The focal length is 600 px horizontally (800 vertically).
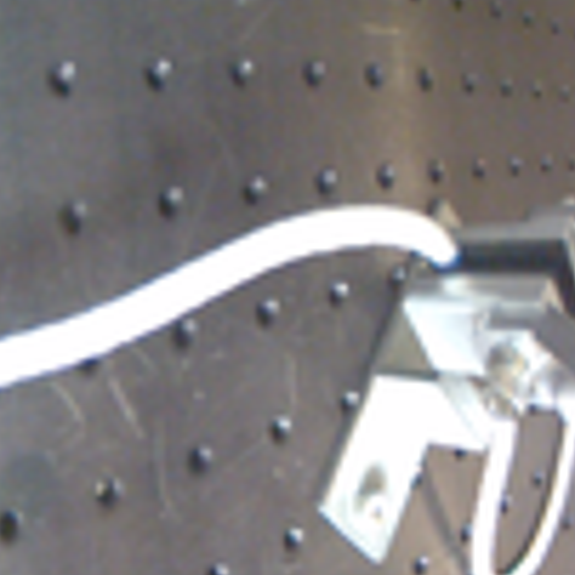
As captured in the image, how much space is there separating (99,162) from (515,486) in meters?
0.187

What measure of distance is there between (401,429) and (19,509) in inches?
4.60

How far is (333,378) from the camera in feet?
0.580

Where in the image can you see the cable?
(207, 293)

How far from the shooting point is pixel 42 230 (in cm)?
13.0

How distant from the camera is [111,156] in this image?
0.459 feet

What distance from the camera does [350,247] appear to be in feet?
0.596

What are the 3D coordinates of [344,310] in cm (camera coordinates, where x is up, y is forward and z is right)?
(-0.5, 18.0, 1.7)

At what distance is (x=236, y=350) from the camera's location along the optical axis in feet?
0.520

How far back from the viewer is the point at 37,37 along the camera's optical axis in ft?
0.424

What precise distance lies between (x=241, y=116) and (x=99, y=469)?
0.079 m

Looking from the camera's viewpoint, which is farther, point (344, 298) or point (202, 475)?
point (344, 298)

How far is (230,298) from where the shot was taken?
0.158 m

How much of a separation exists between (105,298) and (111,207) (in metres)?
0.017

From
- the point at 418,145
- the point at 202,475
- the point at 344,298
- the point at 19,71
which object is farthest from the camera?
the point at 418,145

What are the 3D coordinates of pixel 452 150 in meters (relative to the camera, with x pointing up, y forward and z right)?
(0.038, 0.211, 0.060)

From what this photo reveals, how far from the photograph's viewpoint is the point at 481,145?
221 millimetres

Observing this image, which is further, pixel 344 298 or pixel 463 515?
pixel 463 515
